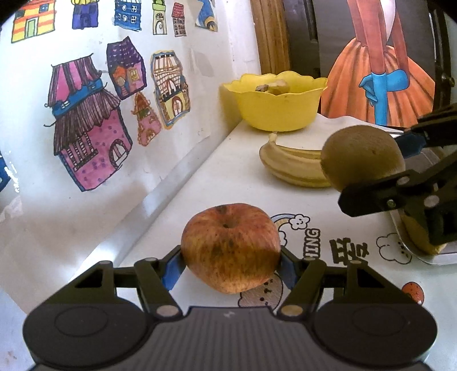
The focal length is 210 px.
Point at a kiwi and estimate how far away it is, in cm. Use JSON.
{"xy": [357, 153], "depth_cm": 10.9}
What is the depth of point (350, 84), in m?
0.611
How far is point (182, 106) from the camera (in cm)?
27.4
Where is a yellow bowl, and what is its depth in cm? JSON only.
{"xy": [291, 111], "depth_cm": 35.0}
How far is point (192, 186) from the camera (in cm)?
28.3
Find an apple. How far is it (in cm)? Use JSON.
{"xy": [230, 246], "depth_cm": 11.5}
